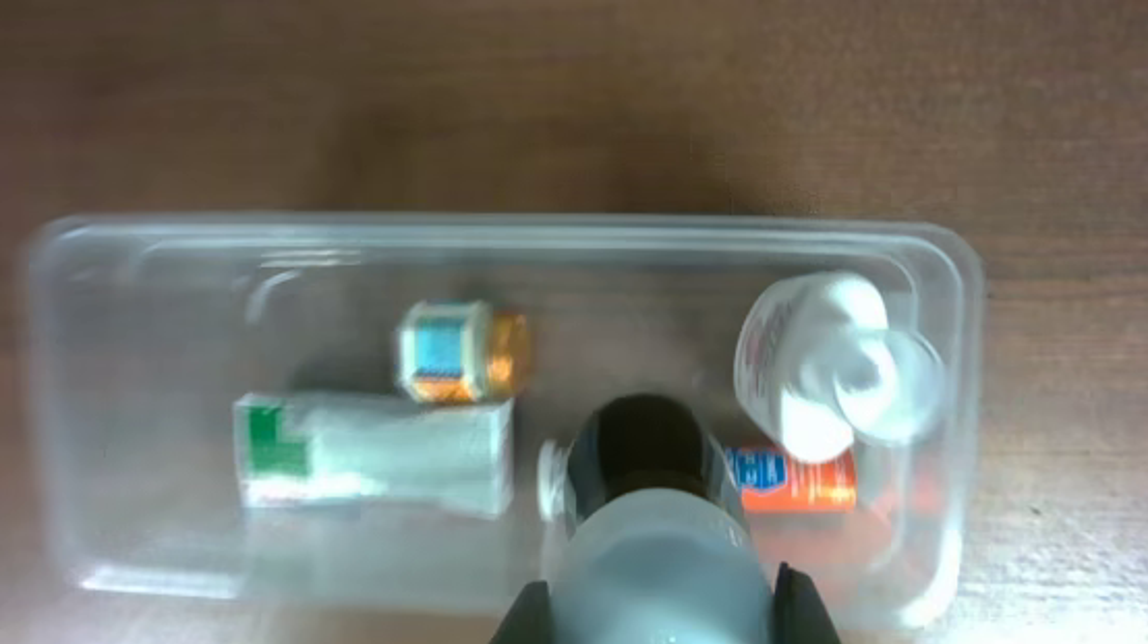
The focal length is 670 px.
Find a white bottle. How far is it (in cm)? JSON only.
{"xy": [840, 375], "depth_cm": 18.3}
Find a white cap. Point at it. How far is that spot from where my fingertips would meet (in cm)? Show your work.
Where the fingertips would meet: pixel (618, 616), depth ≈ 9.5 cm
White cap: pixel (659, 589), depth ≈ 7.9 cm
Ahead = object depth - fingertip depth = 7.9 - 9.5 = -1.6 cm
Right of the fingertips ≈ 0.5 cm
Down from the fingertips ≈ -0.9 cm
Straight-line distance = √(ahead² + right² + down²) = √((-1.6)² + 0.5² + (-0.9)²) = 1.9 cm
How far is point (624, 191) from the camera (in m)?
0.310
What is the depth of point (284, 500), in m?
0.307
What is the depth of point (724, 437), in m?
0.321
